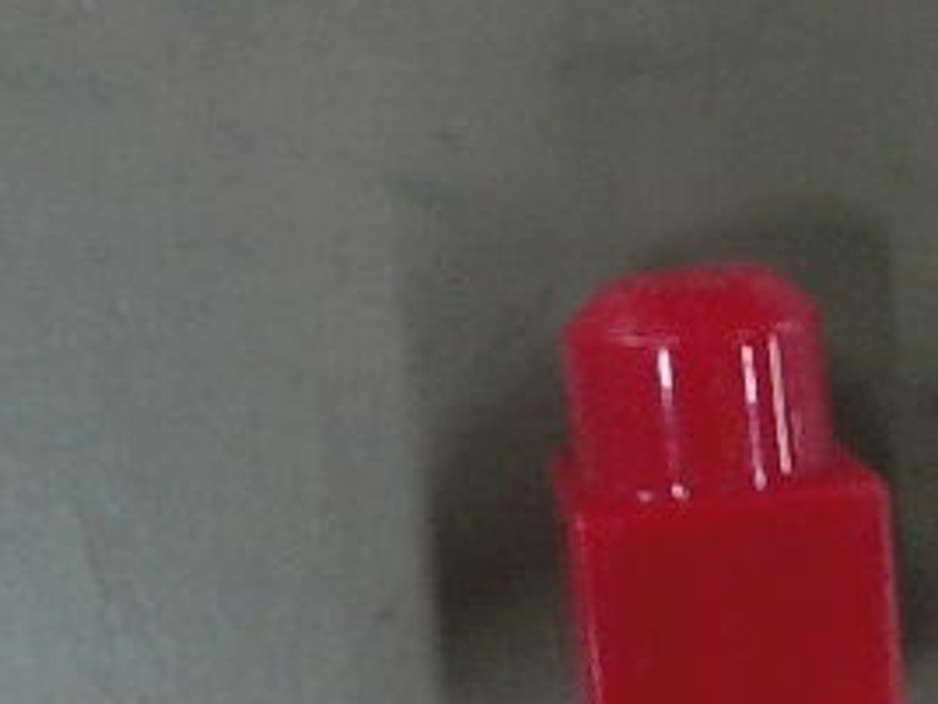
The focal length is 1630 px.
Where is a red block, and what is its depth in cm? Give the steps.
Pixel: (726, 527)
Endpoints: (576, 580), (892, 543)
Size in pixels = √((892 - 576)² + (580 - 543)²) = 318 px
True size ≈ 3.1 cm
Depth = focal length × true size / size in pixels = 1630 × 3.1 / 318 = 15.9 cm
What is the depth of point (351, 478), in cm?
18.6
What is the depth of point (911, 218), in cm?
18.4
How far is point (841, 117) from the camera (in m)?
0.182
